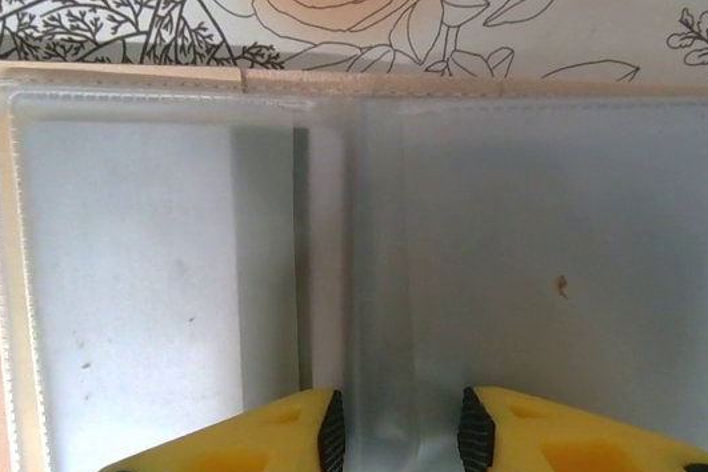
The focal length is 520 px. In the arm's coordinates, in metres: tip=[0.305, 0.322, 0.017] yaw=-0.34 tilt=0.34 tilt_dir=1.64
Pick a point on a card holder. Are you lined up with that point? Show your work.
Card holder: at (571, 292)
Where the gripper would land: (407, 410)
Error right in the image ≈ 0.026 m
Error up in the image ≈ 0.024 m
Image right, in the arm's axes = (cos(yaw), sin(yaw)) = (cos(-0.34), sin(-0.34)) = (0.943, -0.333)
Image up, in the arm's axes = (-sin(yaw), cos(yaw)) = (0.333, 0.943)
Move = error right × image right + error up × image up = 0.026 × (0.943, -0.333) + 0.024 × (0.333, 0.943) = (0.033, 0.014) m
Goal = tip + move = (0.305, 0.322) + (0.033, 0.014) = (0.338, 0.336) m
Length of the move = √(0.033² + 0.014²) = 0.036 m
Lined up (within 0.02 m)? 0.036 ≥ 0.02, so no
